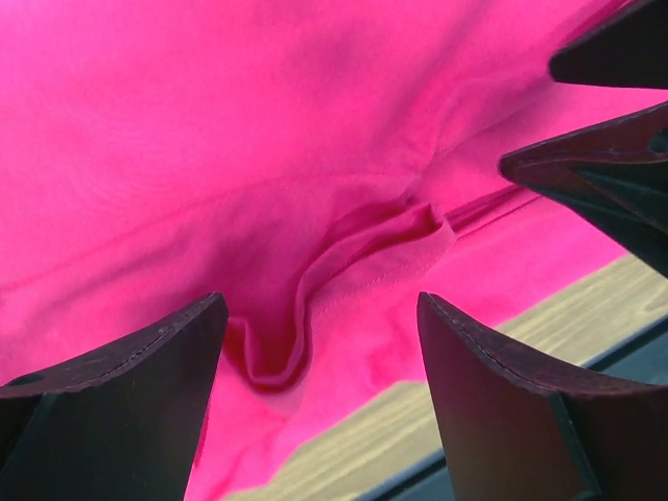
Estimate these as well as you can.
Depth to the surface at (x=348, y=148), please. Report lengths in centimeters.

Roughly 18.1 centimeters

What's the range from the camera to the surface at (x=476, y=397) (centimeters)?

Roughly 8.9 centimeters

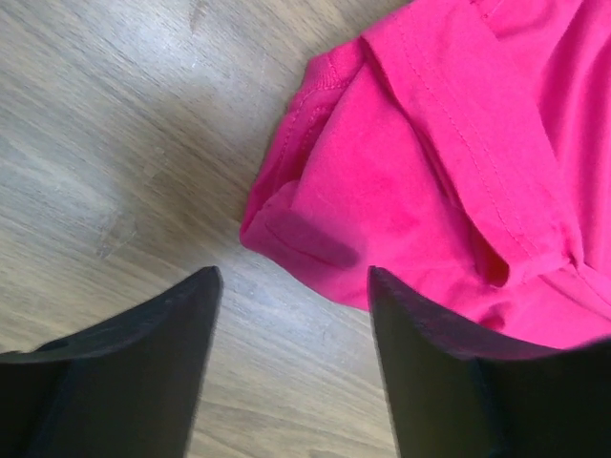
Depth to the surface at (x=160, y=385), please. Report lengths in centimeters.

Roughly 9.2 centimeters

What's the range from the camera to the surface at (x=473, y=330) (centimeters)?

Roughly 8.2 centimeters

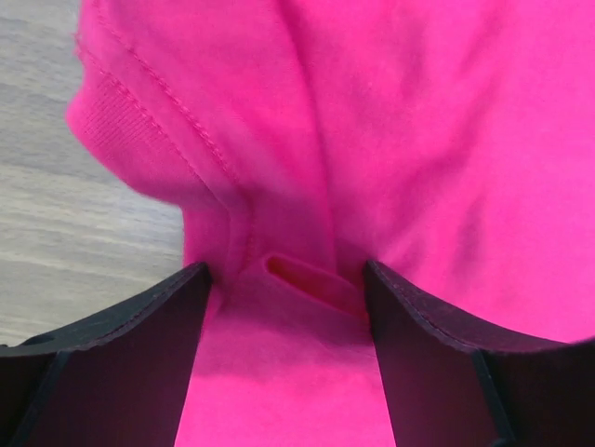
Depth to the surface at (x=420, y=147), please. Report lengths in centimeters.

Roughly 13.1 centimeters

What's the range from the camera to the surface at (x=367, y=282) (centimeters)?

Roughly 14.0 centimeters

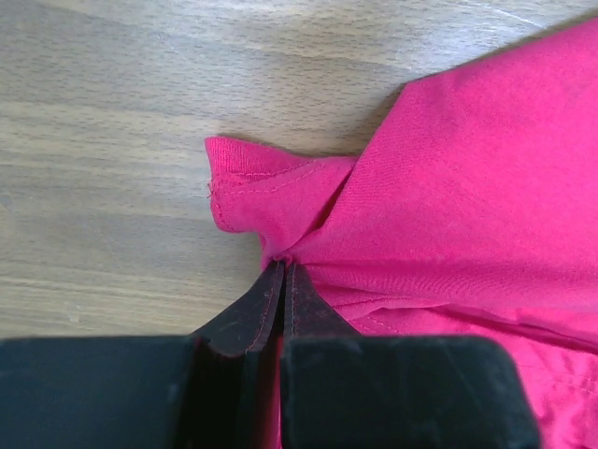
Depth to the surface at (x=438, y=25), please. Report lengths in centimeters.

Roughly 12.5 centimeters

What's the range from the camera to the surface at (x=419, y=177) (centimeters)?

Roughly 13.6 centimeters

